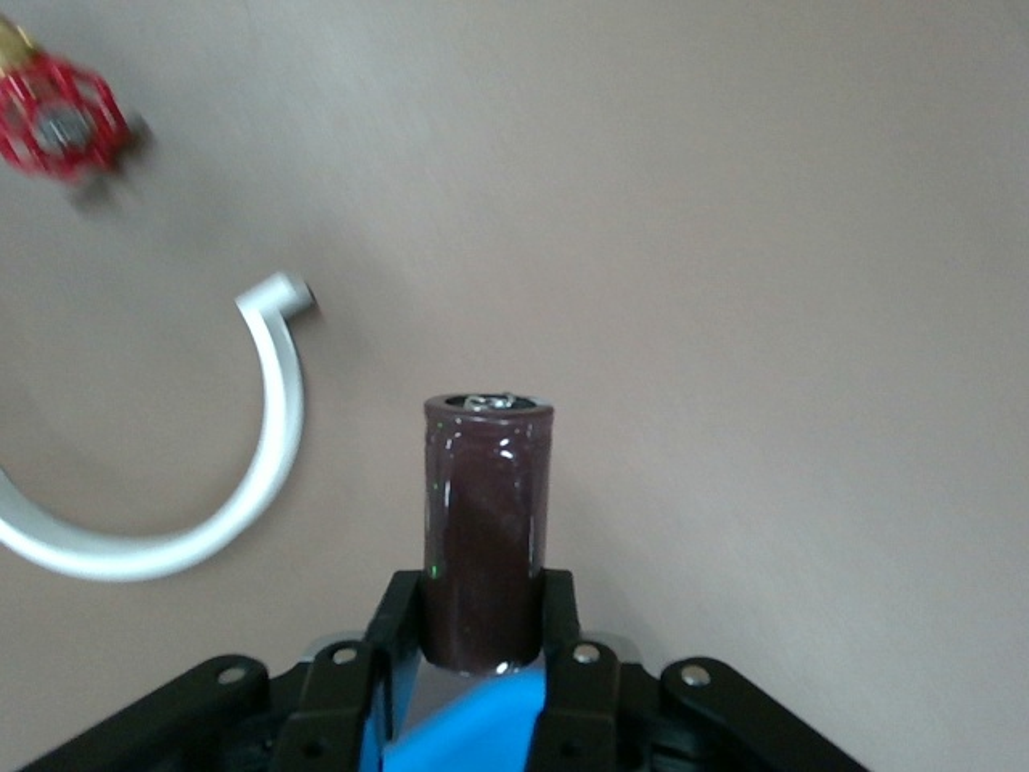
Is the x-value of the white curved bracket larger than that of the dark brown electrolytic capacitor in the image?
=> No.
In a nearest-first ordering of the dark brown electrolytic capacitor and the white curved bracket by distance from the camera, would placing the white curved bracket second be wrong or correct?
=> Correct.
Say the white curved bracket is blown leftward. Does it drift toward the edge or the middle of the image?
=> The edge.
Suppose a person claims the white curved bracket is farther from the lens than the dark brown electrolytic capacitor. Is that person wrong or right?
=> Right.
